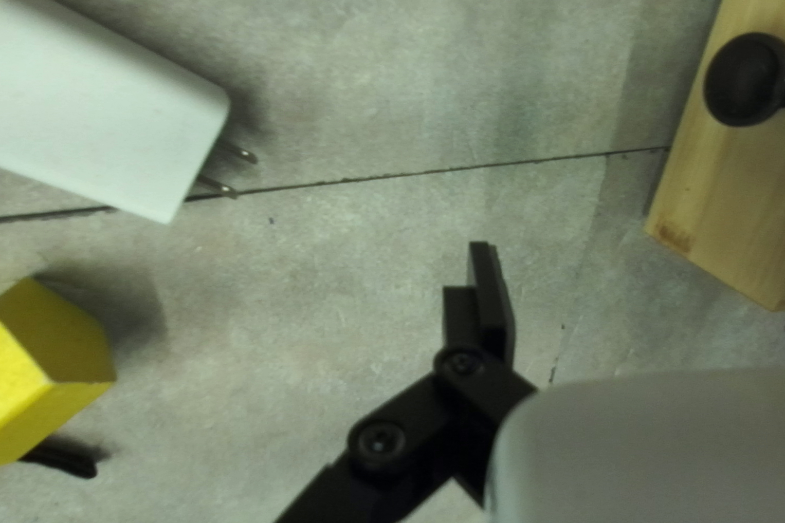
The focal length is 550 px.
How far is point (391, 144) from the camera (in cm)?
19.5
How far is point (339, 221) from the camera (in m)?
0.200
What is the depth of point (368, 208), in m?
0.203
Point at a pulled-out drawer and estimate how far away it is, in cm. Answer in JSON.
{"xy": [725, 190], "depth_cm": 21.9}
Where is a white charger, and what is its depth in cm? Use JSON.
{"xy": [86, 102], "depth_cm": 13.0}
